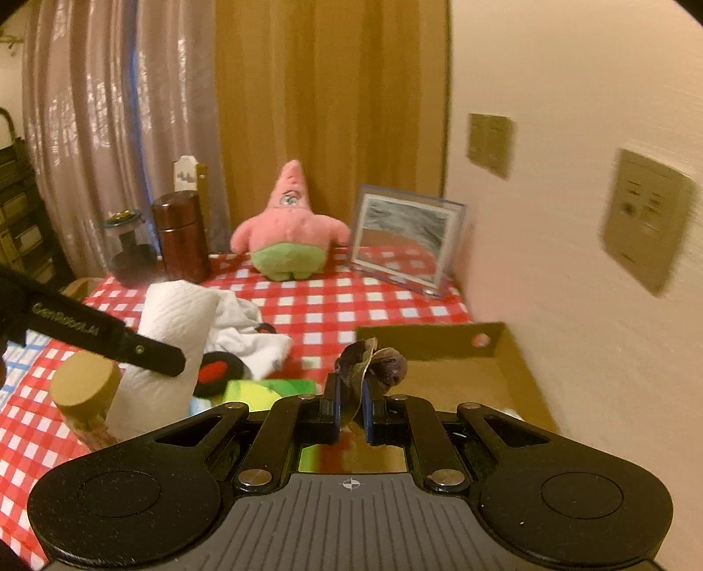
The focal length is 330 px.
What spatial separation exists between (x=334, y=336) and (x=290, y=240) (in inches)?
8.30

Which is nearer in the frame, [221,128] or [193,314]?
[193,314]

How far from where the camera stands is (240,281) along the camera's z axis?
26.09 inches

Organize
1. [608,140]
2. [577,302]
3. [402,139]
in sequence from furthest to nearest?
[402,139] → [577,302] → [608,140]

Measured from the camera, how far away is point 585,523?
0.128 feet

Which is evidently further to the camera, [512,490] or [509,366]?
[509,366]

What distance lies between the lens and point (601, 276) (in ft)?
0.75

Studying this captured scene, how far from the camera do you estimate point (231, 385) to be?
330mm

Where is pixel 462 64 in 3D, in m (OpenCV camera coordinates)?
(0.217, -0.465, 0.490)

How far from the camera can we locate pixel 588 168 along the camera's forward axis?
0.745 feet

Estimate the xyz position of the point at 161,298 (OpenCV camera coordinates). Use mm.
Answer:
(-129, -3, 197)

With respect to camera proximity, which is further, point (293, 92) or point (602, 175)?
point (293, 92)

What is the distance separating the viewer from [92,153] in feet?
4.27

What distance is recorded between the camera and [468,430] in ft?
0.27

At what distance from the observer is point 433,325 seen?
43.0 cm

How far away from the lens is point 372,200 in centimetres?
62.1

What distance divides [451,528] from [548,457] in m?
0.03

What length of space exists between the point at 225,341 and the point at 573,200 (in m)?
0.46

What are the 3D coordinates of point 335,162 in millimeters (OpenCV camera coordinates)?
(-34, -308, 673)

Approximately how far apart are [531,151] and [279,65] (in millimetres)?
530

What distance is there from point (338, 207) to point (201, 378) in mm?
500

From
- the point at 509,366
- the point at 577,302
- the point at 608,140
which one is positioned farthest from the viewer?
the point at 509,366

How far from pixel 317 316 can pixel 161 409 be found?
40.3cm
